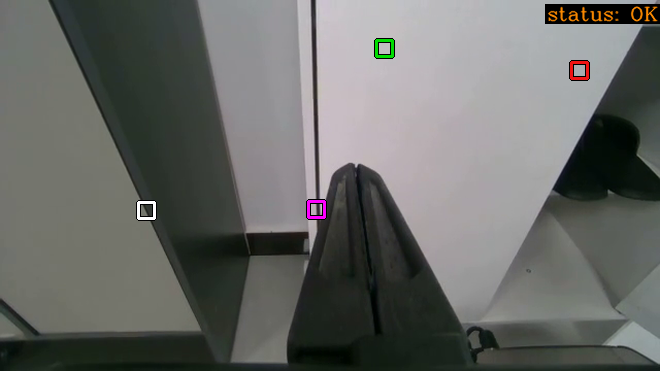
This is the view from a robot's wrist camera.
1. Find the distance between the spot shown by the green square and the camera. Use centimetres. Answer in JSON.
{"estimate_cm": 28.5}
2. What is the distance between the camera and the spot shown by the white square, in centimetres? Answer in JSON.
{"estimate_cm": 40.2}
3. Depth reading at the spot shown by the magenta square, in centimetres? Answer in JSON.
{"estimate_cm": 40.0}
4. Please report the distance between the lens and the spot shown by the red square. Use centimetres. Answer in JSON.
{"estimate_cm": 30.4}
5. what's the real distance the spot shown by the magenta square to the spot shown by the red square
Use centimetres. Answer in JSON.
{"estimate_cm": 29.0}
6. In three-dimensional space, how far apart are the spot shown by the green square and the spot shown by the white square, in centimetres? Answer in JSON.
{"estimate_cm": 32.0}
